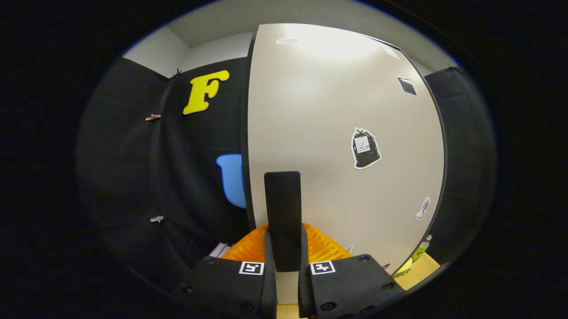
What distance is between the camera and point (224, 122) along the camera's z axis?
2.074 ft

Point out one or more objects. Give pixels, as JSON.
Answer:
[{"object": "shoe cabinet door", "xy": [337, 133]}, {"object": "tan floor", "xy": [421, 270]}]

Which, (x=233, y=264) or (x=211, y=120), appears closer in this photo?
(x=233, y=264)

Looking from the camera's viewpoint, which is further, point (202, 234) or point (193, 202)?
point (193, 202)

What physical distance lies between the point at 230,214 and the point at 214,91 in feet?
2.448

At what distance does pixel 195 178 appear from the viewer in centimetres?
66.1

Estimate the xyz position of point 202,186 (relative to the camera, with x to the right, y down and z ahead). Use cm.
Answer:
(-45.5, 12.8, 66.9)

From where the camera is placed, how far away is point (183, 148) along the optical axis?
633 millimetres

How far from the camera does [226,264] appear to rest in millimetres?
63

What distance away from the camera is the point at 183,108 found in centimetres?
59.6

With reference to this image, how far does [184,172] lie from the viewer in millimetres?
648

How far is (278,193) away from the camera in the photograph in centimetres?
13.0

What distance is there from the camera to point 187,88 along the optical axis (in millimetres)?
575

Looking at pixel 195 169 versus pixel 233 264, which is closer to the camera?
pixel 233 264

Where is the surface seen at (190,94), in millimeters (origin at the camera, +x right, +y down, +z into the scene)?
(-552, -461, 585)

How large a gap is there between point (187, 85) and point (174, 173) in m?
0.598

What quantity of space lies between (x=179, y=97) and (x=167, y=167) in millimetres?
476

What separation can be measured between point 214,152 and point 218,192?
9.25 inches
